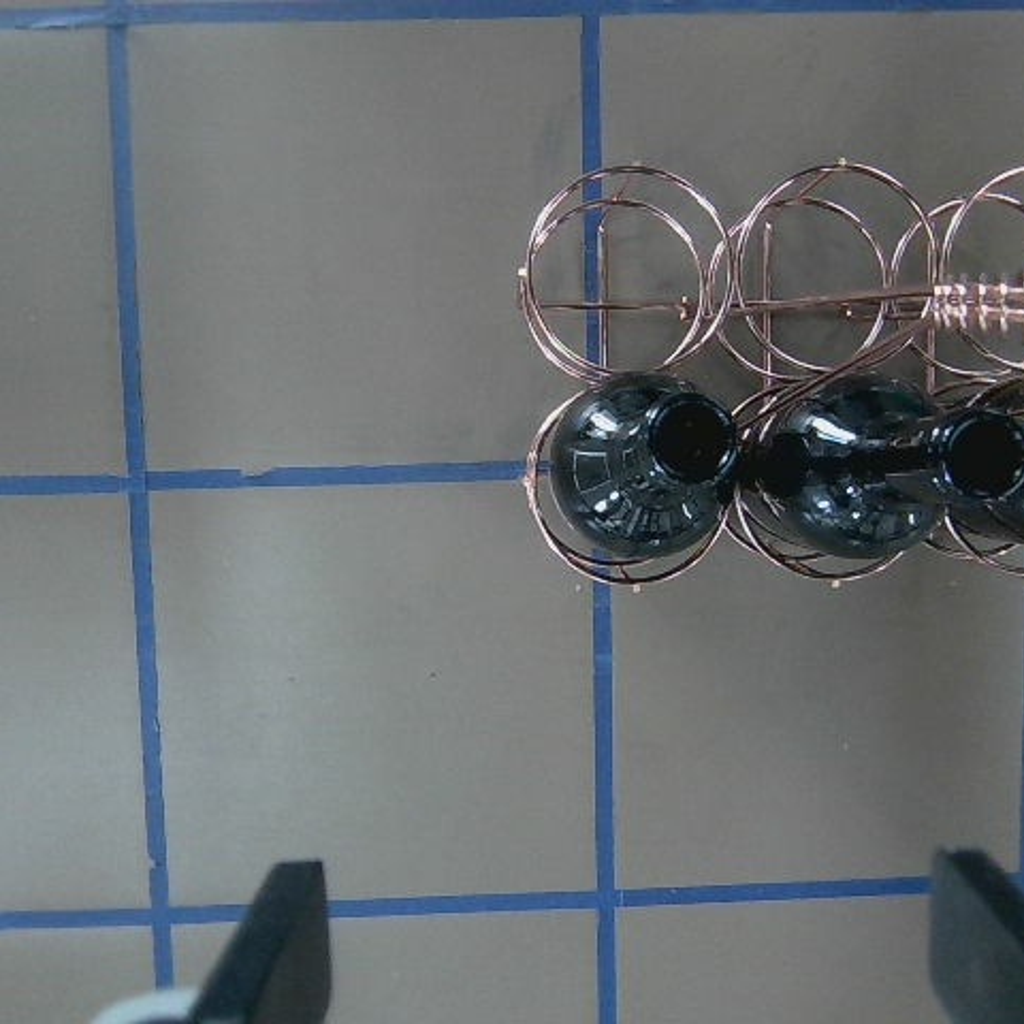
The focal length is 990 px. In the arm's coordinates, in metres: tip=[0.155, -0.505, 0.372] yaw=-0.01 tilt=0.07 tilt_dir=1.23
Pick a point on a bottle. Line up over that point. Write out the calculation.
Bottle: at (645, 449)
Where the gripper would land: (558, 601)
Gap right in the picture ≈ 0.018 m
Gap up in the picture ≈ 0.073 m
Picture right, in the arm's axes = (cos(yaw), sin(yaw)) = (cos(-0.01), sin(-0.01)) = (1.000, -0.010)
Picture up, in the arm's axes = (-sin(yaw), cos(yaw)) = (0.010, 1.000)
Move = gap right · picture right + gap up · picture up = 0.018 · (1.000, -0.010) + 0.073 · (0.010, 1.000) = (0.019, 0.073) m
Goal = tip + move = (0.155, -0.505) + (0.019, 0.073) = (0.174, -0.432) m
Length of the move = √(0.019² + 0.073²) = 0.075 m
Already lined up (within 0.02 m)? 0.075 ≥ 0.02, so no
